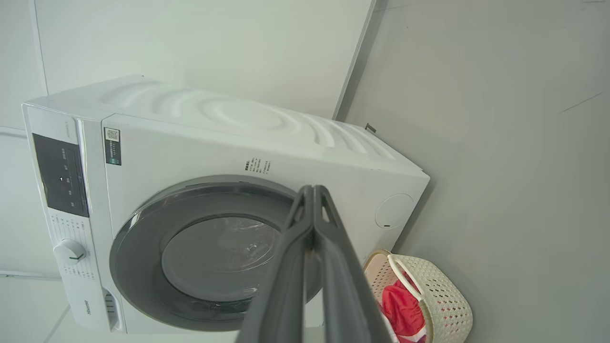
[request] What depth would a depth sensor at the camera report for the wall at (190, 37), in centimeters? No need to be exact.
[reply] Approximately 75 centimetres.
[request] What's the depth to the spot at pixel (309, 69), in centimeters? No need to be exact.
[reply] 87 centimetres or so.
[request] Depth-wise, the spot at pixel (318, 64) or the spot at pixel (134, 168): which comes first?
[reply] The spot at pixel (134, 168) is in front.
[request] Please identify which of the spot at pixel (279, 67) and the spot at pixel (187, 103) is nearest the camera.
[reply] The nearer one is the spot at pixel (187, 103).
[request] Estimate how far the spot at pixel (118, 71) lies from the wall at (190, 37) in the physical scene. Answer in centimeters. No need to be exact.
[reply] Roughly 26 centimetres.
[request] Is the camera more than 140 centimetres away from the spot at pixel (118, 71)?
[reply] no
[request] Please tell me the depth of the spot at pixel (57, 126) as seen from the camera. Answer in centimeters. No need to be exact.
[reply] About 30 centimetres.
